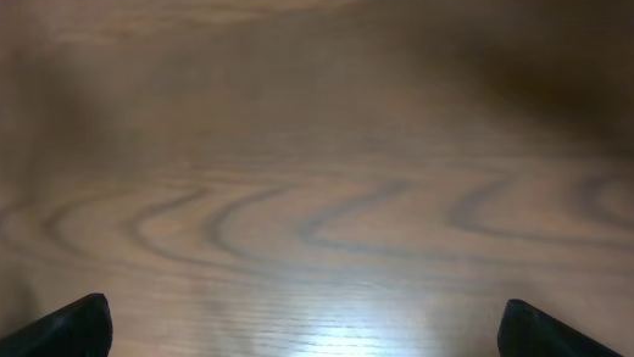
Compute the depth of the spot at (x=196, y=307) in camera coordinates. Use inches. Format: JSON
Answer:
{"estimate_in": 15.3}
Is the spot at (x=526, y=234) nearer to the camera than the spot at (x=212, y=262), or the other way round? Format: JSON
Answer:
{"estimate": "spot at (x=526, y=234)"}
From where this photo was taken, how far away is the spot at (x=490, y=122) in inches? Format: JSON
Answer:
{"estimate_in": 13.5}
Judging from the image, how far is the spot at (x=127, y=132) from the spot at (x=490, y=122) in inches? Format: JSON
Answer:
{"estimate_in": 14.5}
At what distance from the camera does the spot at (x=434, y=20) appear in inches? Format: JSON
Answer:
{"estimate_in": 14.4}
